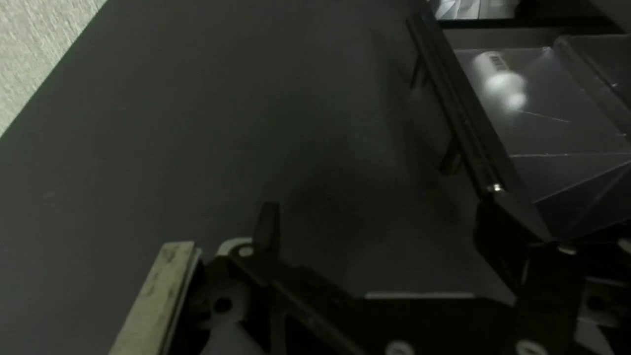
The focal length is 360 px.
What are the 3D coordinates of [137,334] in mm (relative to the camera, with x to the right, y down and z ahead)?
(-40, 35, 80)

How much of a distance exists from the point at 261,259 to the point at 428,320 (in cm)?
5.1

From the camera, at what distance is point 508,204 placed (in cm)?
15.2

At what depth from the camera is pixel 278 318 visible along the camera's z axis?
0.10m

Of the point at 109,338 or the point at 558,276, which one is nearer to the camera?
the point at 558,276

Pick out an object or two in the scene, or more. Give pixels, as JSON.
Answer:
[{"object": "white container", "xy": [500, 81]}, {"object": "bar handle", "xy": [456, 100]}]

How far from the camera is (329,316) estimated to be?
0.08 meters

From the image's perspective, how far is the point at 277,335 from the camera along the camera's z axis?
0.10 metres

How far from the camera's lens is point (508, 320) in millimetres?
79

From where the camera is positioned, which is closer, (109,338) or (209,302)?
(209,302)

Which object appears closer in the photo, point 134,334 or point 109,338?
point 134,334

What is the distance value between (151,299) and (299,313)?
0.127 ft

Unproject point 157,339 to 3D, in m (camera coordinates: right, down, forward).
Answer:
(-0.035, 0.035, 0.079)

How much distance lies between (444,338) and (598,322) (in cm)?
7.0

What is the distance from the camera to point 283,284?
0.09 m

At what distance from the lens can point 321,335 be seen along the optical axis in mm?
78

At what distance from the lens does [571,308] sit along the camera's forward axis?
3.27 inches
